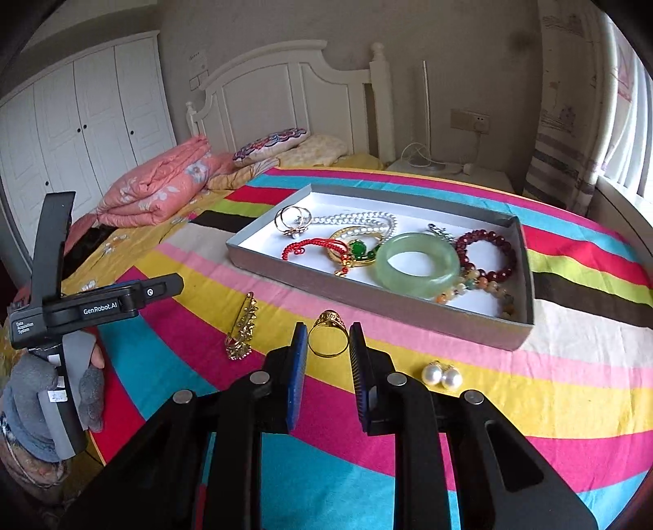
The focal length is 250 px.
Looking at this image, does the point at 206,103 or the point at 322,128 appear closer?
the point at 322,128

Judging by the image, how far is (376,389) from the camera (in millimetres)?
74

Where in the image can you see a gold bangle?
(356,250)

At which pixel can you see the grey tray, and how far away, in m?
(408,304), 0.169 m

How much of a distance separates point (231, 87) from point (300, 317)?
163.5cm

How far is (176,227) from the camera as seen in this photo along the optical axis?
809mm

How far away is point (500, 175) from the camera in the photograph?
814 millimetres

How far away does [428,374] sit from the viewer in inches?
5.52

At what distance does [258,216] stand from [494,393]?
1.215 ft

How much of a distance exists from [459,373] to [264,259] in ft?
0.611

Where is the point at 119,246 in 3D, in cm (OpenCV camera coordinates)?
(-92.9, -10.4, 82.5)

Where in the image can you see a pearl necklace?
(367,218)

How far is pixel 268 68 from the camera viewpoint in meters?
1.008

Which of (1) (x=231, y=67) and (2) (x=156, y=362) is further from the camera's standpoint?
(1) (x=231, y=67)

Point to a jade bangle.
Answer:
(417, 263)

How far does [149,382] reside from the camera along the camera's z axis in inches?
6.40

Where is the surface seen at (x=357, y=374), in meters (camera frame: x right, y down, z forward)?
(0.010, 0.039, 0.086)

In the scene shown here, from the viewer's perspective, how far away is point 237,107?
1264 mm

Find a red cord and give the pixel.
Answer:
(296,247)

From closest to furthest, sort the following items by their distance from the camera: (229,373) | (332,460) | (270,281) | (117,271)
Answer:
(332,460)
(229,373)
(270,281)
(117,271)

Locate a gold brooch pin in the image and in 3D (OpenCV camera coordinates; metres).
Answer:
(242, 326), at (-0.074, 0.049, 0.203)

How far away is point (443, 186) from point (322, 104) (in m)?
0.970

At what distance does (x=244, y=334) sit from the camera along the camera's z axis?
197mm
